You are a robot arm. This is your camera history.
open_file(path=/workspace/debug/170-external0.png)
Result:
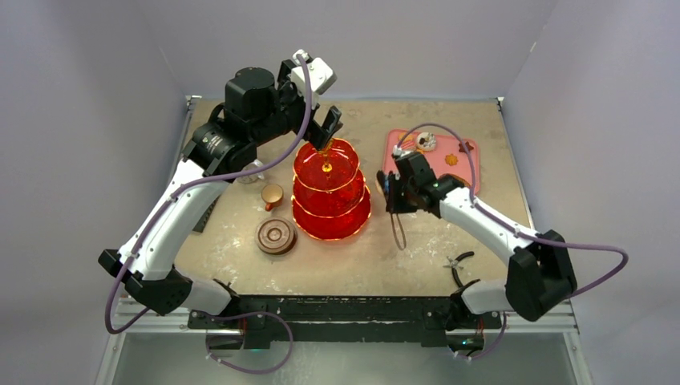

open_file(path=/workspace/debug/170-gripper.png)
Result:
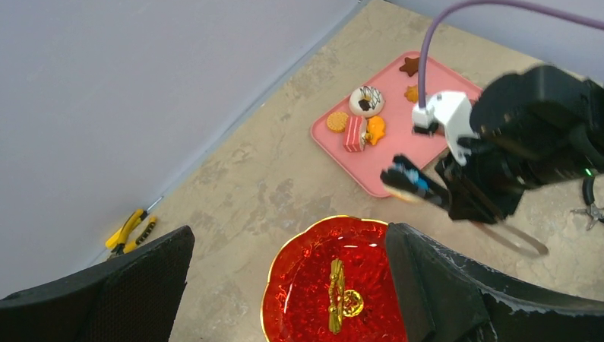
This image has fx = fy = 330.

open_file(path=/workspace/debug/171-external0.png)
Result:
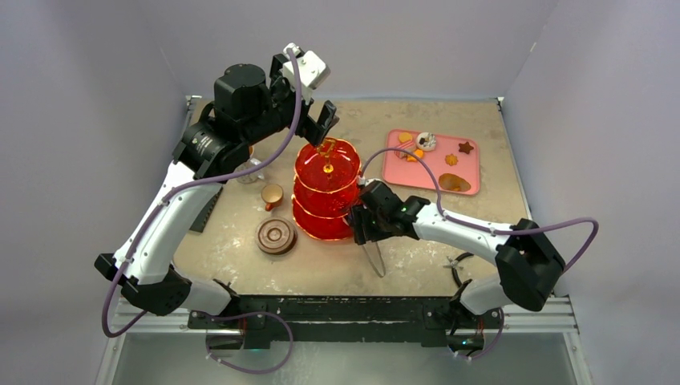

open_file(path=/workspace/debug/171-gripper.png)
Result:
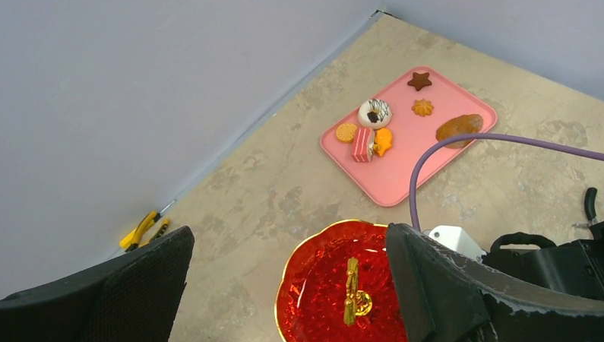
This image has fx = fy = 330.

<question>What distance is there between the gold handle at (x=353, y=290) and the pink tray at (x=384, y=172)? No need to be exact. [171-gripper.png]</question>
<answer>0.35 m</answer>
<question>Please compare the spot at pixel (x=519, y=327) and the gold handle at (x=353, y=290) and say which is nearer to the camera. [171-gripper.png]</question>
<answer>the spot at pixel (x=519, y=327)</answer>
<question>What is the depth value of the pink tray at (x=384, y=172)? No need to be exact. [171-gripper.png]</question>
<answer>0.63 m</answer>
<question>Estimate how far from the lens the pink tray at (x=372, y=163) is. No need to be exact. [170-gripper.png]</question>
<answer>0.61 m</answer>
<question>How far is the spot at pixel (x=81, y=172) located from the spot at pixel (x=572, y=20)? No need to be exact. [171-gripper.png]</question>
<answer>0.92 m</answer>
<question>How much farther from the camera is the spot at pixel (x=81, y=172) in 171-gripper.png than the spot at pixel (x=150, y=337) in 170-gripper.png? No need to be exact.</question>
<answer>0.46 m</answer>
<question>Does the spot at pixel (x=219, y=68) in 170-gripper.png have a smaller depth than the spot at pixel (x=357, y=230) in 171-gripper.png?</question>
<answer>no</answer>
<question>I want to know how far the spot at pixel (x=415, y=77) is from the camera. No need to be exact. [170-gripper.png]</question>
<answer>0.68 m</answer>
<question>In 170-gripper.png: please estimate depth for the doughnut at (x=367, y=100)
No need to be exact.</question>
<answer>0.64 m</answer>
